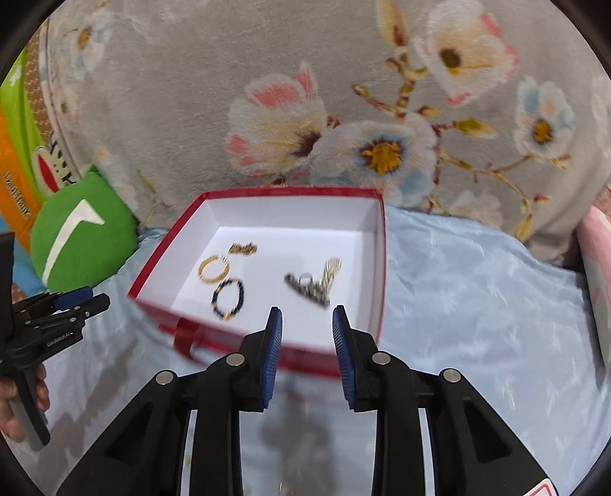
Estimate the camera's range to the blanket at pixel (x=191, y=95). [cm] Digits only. 27.9
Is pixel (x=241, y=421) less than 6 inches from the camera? no
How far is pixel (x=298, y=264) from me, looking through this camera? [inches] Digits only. 14.7
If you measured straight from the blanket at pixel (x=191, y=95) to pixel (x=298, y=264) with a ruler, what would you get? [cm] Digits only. 33.5
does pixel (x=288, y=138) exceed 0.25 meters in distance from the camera yes
